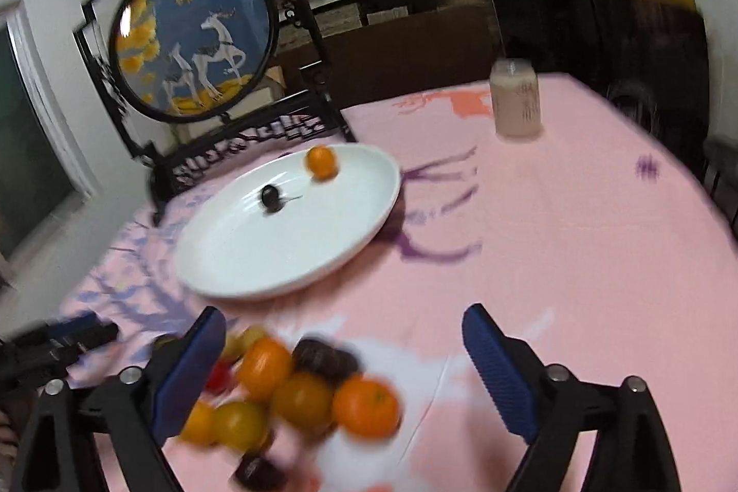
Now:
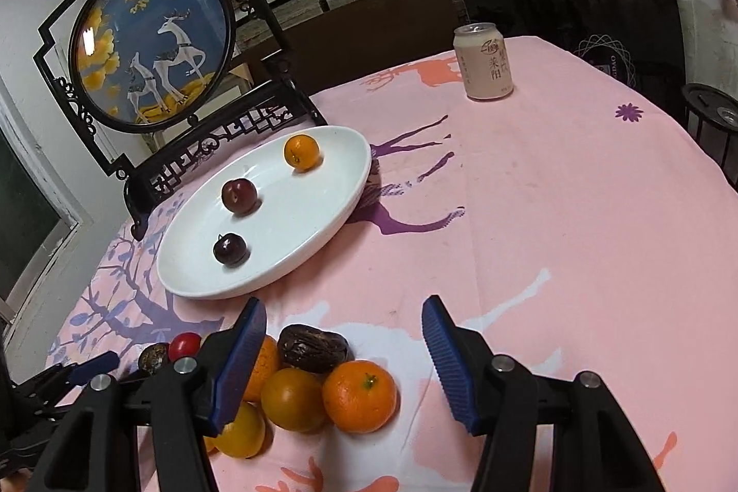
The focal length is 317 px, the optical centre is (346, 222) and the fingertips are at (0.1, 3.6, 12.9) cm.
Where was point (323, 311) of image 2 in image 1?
[339, 324]
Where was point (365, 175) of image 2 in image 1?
[393, 198]
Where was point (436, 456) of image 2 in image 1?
[431, 470]
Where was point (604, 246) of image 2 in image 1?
[608, 294]
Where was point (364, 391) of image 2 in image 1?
[373, 403]
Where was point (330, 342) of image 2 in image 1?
[344, 355]
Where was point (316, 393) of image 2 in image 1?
[326, 401]
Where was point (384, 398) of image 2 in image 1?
[390, 411]
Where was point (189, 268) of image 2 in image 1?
[207, 264]
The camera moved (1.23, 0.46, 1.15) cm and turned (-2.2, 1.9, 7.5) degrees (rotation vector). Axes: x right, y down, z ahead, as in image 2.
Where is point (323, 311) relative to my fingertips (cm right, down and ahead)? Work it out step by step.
Match in image 1: (339, 324)
Lens distortion: too large to triangulate
Depth by eye ≈ 21.6 cm
Right of the camera ≈ -1.6 cm
Down from the camera ≈ 6.3 cm
From the fingertips = (right, down, depth) − fingertips = (-1.6, 6.3, 21.6) − (0.1, 3.6, 12.9) = (-1.7, 2.7, 8.7) cm
Is that point where the fingertips would close? no
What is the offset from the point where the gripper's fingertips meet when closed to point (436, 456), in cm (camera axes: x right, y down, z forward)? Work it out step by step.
Match in image 1: (431, 470)
Lens distortion: too large to triangulate
Depth by eye ≈ 11.7 cm
Right of the camera ≈ 4.3 cm
Down from the camera ≈ 11.3 cm
From the fingertips = (right, down, depth) − fingertips = (4.3, 11.3, 11.7) − (0.1, 3.6, 12.9) = (4.2, 7.7, -1.2) cm
Is that point where the fingertips would close? no
